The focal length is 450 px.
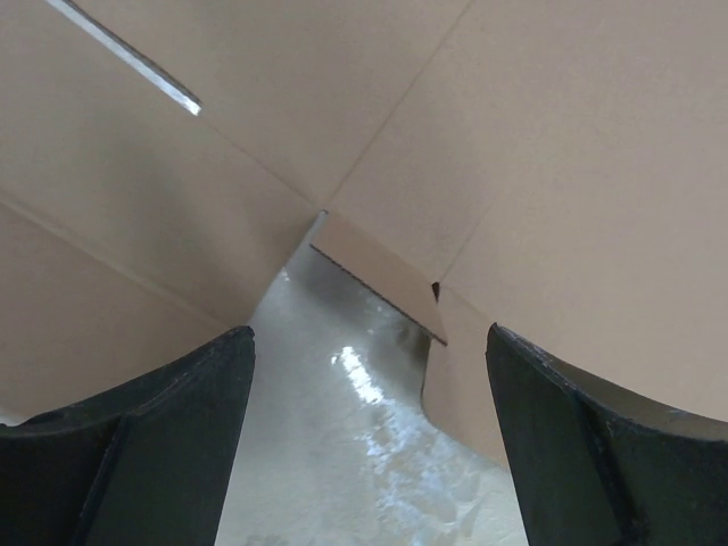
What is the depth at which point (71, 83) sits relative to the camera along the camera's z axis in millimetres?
154

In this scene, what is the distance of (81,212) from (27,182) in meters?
0.02

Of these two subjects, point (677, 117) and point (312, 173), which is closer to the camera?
point (312, 173)

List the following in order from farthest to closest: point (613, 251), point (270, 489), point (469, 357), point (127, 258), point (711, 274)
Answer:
point (711, 274)
point (613, 251)
point (469, 357)
point (270, 489)
point (127, 258)

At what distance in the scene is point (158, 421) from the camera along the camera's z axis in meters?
0.08

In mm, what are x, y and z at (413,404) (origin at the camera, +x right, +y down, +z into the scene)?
(19, 60, 215)

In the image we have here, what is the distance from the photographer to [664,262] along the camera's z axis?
0.26 metres

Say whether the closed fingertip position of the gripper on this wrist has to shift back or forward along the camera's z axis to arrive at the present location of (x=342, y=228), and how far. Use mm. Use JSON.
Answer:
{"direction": "forward", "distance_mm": 41}

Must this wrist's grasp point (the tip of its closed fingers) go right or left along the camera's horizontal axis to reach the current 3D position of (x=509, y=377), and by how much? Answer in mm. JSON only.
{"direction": "right", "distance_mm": 39}

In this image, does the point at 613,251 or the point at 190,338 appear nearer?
the point at 190,338

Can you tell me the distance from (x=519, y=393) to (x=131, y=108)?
0.16 metres

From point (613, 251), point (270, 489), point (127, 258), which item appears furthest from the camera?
point (613, 251)

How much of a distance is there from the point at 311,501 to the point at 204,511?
11.0 centimetres

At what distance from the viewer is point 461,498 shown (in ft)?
0.76

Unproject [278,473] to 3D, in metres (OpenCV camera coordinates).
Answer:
(-0.042, 0.086, 0.197)

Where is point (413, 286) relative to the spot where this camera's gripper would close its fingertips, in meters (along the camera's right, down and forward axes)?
(0.019, -0.015, 0.047)

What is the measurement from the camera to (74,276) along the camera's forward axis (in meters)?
0.16

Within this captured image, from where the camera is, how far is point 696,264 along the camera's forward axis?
0.27m

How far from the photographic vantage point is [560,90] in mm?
221

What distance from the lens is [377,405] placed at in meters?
0.21

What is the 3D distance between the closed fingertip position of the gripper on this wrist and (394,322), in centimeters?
5.8

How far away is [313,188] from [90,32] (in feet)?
0.31

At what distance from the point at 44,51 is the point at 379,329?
0.16 m

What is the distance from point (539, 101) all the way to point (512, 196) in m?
0.05

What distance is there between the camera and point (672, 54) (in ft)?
0.80

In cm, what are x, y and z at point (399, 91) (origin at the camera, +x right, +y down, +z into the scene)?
(1.2, -8.2, 19.4)

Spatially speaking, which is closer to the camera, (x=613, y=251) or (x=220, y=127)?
(x=220, y=127)
